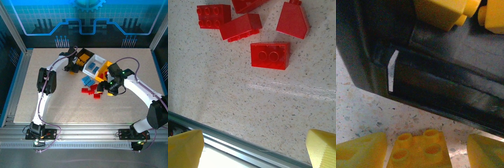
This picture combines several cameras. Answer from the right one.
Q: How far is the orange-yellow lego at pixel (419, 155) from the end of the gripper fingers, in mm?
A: About 22 millimetres.
